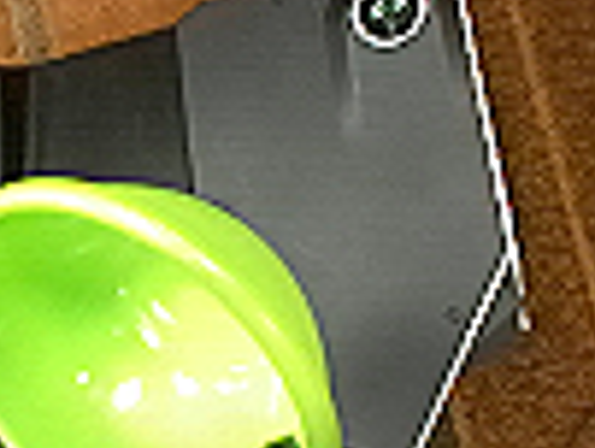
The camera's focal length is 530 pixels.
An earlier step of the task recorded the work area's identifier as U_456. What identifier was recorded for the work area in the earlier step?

The recorded identifier for the work area was U_456.

Work out how far the spot at [291, 397] is from the camera's viewpoint. [inches]

4.2 inches

Please verify whether the lens is less than 10 inches from the green bowl at [132, 356]. Return a boolean.

true

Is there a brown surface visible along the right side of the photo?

Yes, there is.

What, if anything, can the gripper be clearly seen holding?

Nothing can be clearly seen in its grasp.

dist the green bowl at [132, 356] to the spot at [73, 285] (inches)?

1.1 inches

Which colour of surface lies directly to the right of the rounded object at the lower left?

A grey surface.

